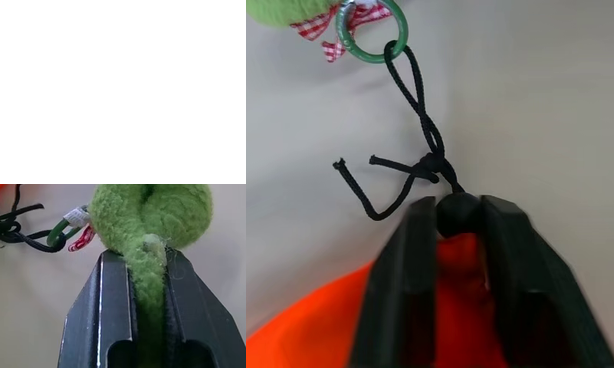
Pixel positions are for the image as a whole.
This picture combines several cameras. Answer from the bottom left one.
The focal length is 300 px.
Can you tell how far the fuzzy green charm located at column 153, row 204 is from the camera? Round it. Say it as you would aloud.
Nine centimetres
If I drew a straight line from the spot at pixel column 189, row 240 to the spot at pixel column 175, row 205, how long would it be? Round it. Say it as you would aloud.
One centimetre
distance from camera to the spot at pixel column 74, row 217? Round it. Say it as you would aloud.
Ten centimetres
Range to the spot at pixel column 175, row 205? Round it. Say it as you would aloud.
Nine centimetres
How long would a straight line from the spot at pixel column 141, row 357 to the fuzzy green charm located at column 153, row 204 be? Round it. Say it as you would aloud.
Five centimetres
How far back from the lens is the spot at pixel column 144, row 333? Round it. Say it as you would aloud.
Seven centimetres
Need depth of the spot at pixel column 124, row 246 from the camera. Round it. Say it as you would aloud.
Eight centimetres
